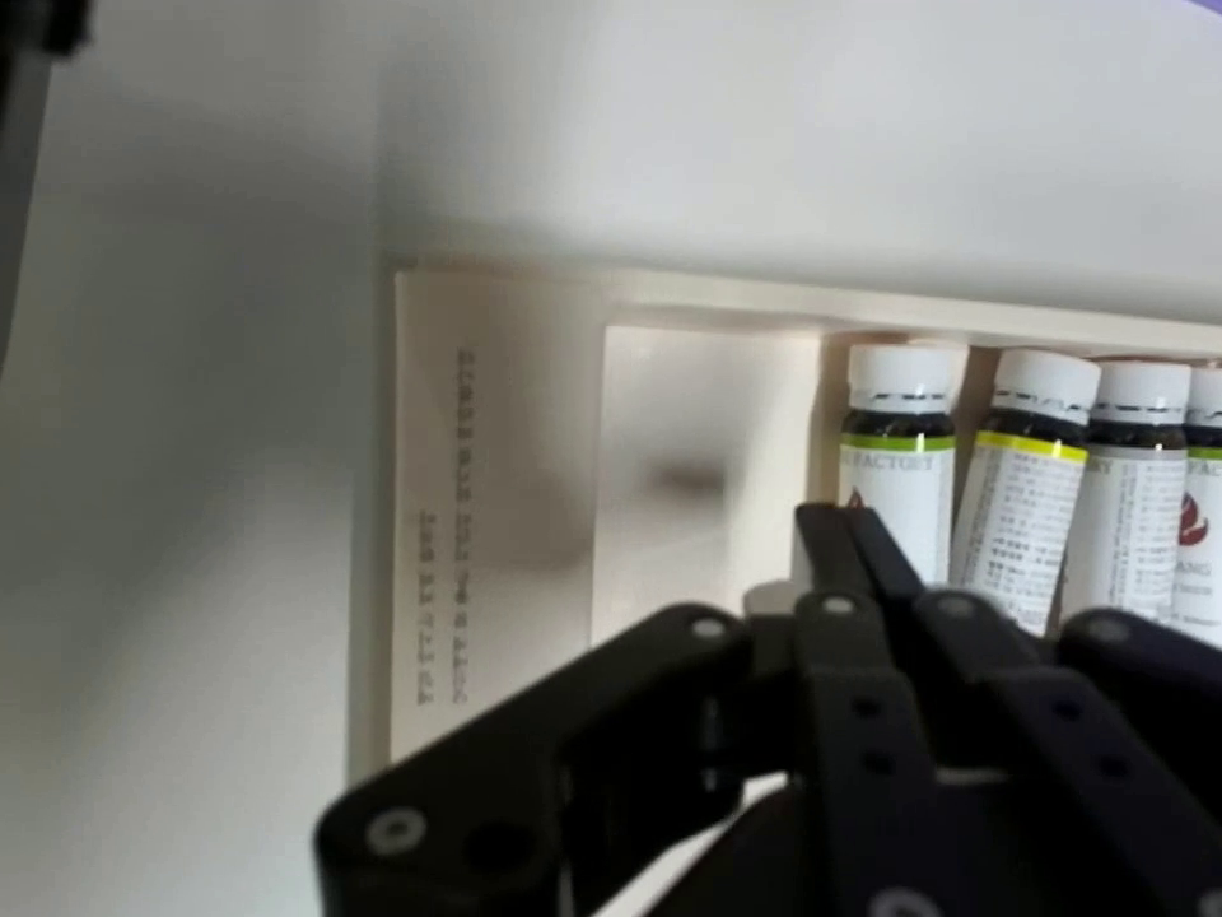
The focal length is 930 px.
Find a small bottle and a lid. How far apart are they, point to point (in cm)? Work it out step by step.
Small bottle: pixel (1127, 511), depth ~ 22.9 cm
Lid: pixel (1043, 380), depth ~ 22.1 cm
Offset across the image ~ 3.9 cm
Depth offset = 22.9 - 22.1 = 0.8 cm
Distance = sqrt(offset across the image**2 + depth offset**2) = sqrt(3.9**2 + 0.8**2) = 4.0 cm
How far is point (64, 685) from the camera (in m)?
0.175
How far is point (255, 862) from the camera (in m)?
0.190
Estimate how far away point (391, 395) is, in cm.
18.5
